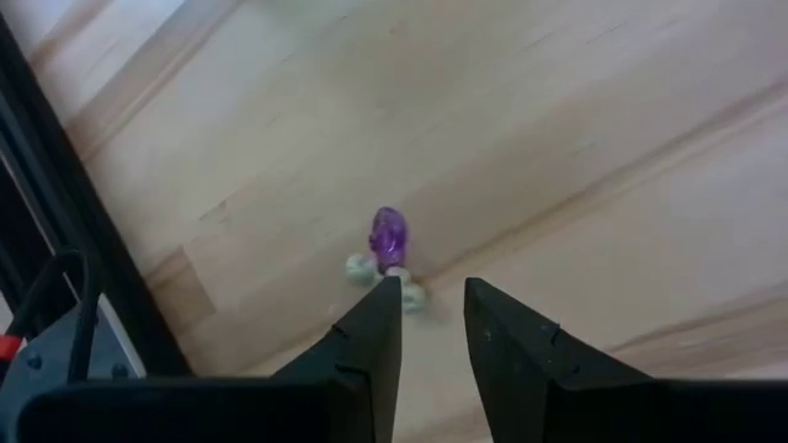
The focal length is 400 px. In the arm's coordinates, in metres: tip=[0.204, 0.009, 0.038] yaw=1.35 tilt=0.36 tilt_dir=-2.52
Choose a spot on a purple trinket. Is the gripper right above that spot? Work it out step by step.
Purple trinket: pixel (390, 238)
Spot straight below the gripper: (459, 258)
Gap right in the image ≈ -0.028 m
Gap up in the image ≈ 0.007 m
Image right, in the arm's axes = (cos(yaw), sin(yaw)) = (cos(1.35), sin(1.35)) = (0.219, 0.976)
Image up, in the arm's axes = (-sin(yaw), cos(yaw)) = (-0.976, 0.219)
Move = gap right · image right + gap up · image up = -0.028 · (0.219, 0.976) + 0.007 · (-0.976, 0.219) = (-0.013, -0.026) m
Target = tip + move = (0.204, 0.009) + (-0.013, -0.026) = (0.191, -0.017) m
Length of the move = √((-0.013)² + (-0.026)²) = 0.029 m
Lined up (within 0.02 m)? 0.029 ≥ 0.02, so no
